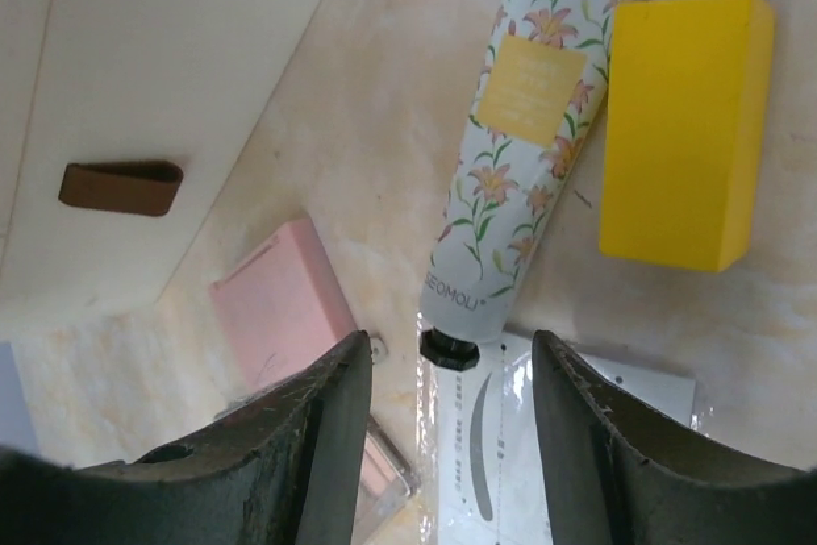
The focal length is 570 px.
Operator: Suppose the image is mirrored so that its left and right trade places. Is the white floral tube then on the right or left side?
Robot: Left
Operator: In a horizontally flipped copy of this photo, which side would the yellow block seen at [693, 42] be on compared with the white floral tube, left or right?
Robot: Left
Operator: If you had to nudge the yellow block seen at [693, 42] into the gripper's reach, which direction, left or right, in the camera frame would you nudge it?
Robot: Left
